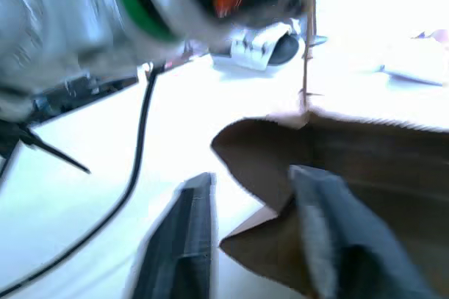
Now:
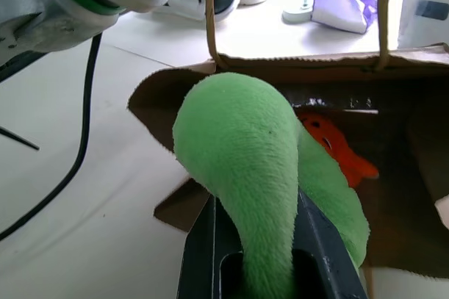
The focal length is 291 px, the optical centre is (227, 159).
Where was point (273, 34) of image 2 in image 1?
[340, 85]
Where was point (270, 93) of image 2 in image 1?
moved
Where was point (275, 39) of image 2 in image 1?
[343, 89]
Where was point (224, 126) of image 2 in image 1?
moved
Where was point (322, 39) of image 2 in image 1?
[397, 91]
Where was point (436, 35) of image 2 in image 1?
out of view
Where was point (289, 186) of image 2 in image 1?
moved
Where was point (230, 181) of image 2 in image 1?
moved
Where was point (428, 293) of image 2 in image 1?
out of view
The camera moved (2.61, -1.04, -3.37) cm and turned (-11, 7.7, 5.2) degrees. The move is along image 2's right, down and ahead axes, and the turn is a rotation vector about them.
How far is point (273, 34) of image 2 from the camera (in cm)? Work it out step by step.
In image 1: (340, 85)
Lens distortion: small
Corrected for the turn = (340, 85) rotated by (11, -7.7, -5.2) degrees = (294, 17)
Disparity in x = 294 - 273 = 21 px
Pixels from centre = 294 - 227 = 67 px
Depth = (focal length × move right - pixels from centre × move ahead) / disparity = (291 × 2.61 - 67 × (-3.37)) / 21 = (759.51 - (-225.79)) / 21 = 985.3 / 21 = 46.9 cm
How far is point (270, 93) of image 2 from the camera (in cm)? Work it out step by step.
In image 1: it moved, so can't triangulate
Depth ≈ 8.6 cm
